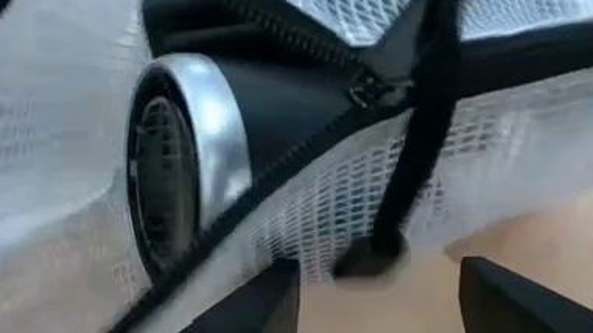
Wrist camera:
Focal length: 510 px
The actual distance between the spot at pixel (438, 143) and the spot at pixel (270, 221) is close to 3.3 cm.
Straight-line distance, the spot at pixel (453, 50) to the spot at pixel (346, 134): 2.1 cm.
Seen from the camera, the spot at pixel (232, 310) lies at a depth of 7.7 cm.
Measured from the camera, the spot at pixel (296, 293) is 9.0 cm away.
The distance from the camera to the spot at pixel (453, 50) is 7.6 cm.
